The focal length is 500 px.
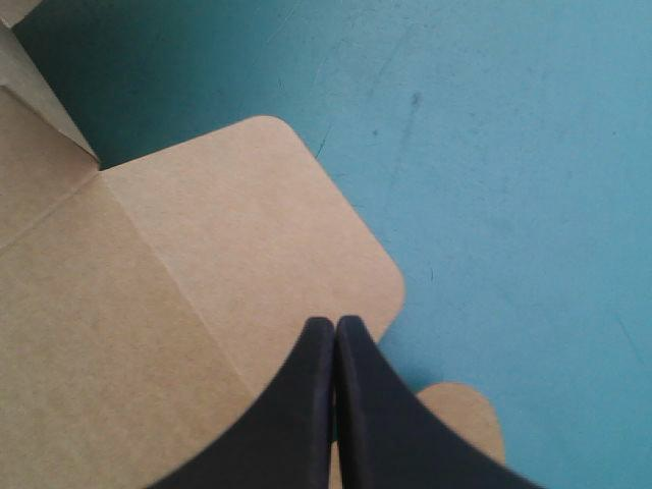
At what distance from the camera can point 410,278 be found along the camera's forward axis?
0.32 metres

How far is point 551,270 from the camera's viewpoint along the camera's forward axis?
0.32 meters

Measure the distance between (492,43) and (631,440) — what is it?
10.55 inches

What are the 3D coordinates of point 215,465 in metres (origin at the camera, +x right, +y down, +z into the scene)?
(-0.014, 0.031, 0.064)

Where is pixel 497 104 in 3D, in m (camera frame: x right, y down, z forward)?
(0.119, -0.080, 0.348)

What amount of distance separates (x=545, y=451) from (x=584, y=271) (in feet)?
0.36

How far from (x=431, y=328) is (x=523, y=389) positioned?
2.46 inches

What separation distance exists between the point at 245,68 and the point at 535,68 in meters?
0.20

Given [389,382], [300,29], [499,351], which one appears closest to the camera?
[389,382]

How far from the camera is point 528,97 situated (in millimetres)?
348

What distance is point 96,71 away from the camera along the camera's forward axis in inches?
14.29

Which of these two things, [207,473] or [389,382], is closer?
[207,473]

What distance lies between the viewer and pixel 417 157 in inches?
13.36

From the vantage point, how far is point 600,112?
34.4 cm

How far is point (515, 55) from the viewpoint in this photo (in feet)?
1.17

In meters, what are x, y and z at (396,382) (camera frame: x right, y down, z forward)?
(0.013, 0.028, 0.089)

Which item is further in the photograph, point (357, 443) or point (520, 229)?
point (520, 229)

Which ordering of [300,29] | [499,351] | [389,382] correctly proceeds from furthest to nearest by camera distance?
[300,29] → [499,351] → [389,382]

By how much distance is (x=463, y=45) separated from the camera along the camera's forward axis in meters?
0.36

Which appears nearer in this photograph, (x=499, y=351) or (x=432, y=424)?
(x=432, y=424)

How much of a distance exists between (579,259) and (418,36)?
0.615ft

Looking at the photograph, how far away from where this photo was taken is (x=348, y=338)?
0.342ft

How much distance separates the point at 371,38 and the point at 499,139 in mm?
116
